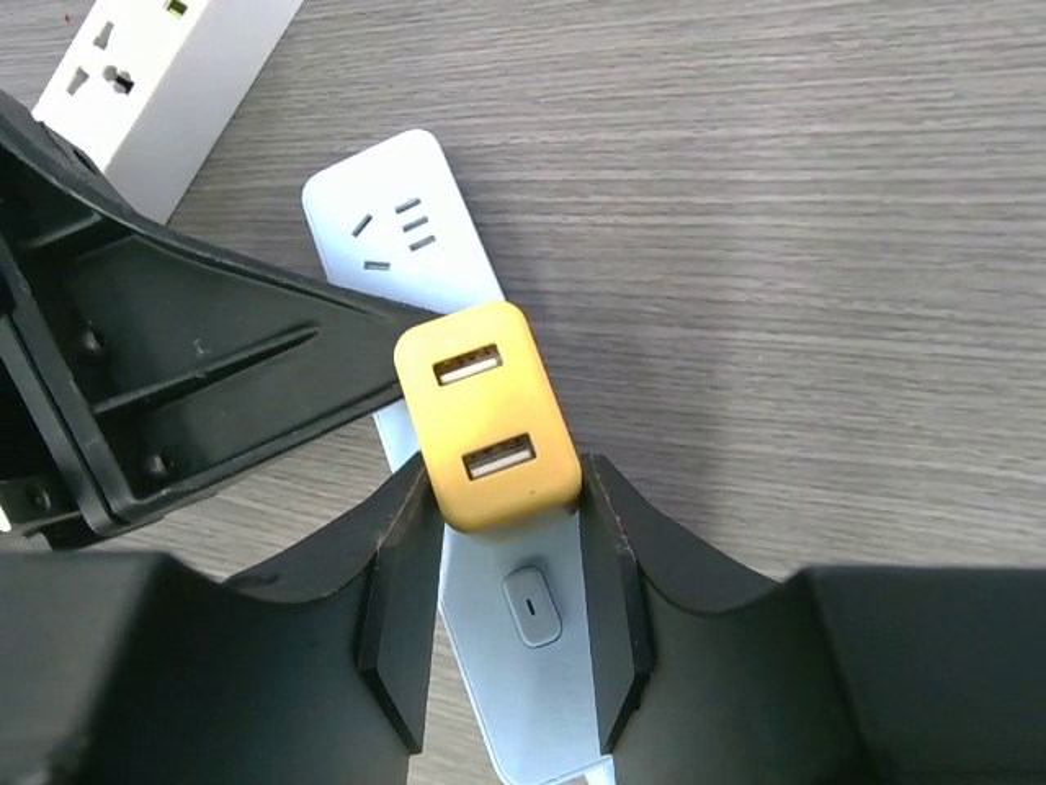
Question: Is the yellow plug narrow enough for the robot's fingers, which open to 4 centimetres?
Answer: yes

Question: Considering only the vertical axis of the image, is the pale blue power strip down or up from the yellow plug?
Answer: up

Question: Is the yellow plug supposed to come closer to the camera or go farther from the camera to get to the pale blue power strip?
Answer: farther

